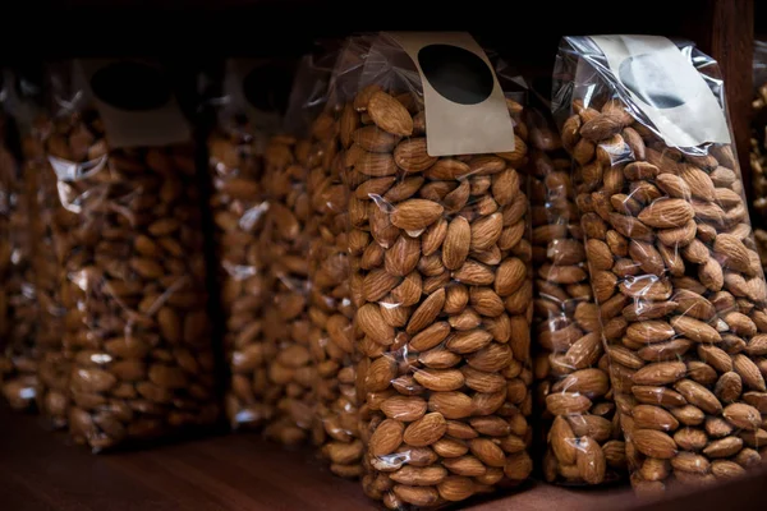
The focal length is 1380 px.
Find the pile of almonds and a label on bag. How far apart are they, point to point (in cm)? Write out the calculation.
Pile of almonds: at (435, 307), depth ~ 57.3 cm
Label on bag: at (666, 88), depth ~ 58.3 cm
Offset in the image plane ~ 13.4 cm
Depth offset = 58.3 - 57.3 = 1.0 cm
Distance = sqrt(offset in the image plane**2 + depth offset**2) = sqrt(13.4**2 + 1.0**2) = 13.4 cm
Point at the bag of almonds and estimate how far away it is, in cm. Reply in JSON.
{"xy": [128, 254], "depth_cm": 68.7}
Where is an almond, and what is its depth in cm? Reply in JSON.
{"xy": [667, 213], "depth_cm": 56.1}
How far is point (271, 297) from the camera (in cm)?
69.7
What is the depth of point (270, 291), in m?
0.697
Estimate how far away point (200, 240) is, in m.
0.715
